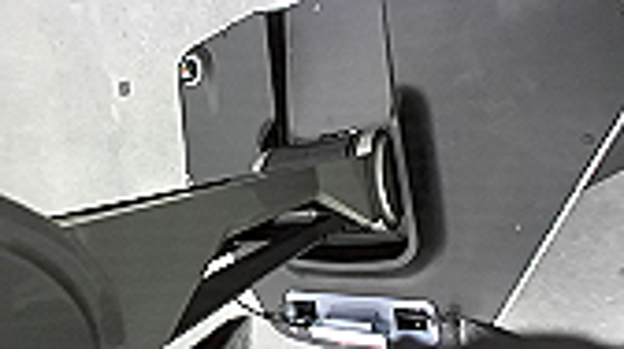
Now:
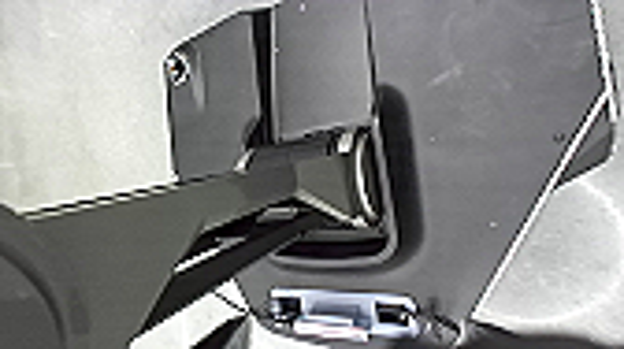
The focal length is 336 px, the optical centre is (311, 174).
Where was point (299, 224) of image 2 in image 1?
[320, 228]
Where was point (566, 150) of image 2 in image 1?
[596, 153]
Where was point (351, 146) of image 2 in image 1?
[369, 150]
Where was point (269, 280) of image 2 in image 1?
[284, 284]
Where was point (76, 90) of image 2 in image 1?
[88, 93]
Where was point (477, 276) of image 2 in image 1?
[502, 280]
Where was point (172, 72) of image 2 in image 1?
[185, 74]
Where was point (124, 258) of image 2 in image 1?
[156, 263]
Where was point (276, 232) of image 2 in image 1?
[299, 235]
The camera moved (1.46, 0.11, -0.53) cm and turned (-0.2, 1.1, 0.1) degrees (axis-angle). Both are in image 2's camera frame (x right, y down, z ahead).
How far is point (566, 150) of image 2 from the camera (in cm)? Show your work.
In image 1: (596, 153)
Lens distortion: small
Corrected for the turn = (596, 153) rotated by (0.2, -1.1, -0.1) degrees = (585, 152)
Parallax in x = 585 - 566 = 19 px
Pixels from centre = 585 - 311 = 274 px
Depth = (focal length × move right - pixels from centre × move ahead) / parallax = (336 × 1.46 - 274 × (-0.53)) / 19 = (490.56 - (-145.22)) / 19 = 635.78 / 19 = 33.5 cm
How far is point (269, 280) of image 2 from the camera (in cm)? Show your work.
In image 1: (284, 284)
Lens distortion: small
Corrected for the turn = (284, 284) rotated by (0.2, -1.1, -0.1) degrees = (278, 283)
Parallax in x = 278 - 269 = 9 px, too small to triangulate
Estimated depth ≈ 54.0 cm
